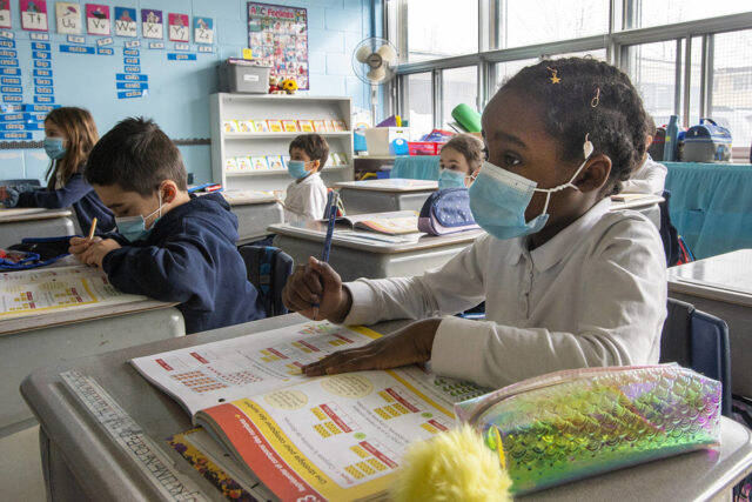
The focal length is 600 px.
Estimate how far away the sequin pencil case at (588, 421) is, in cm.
51.1
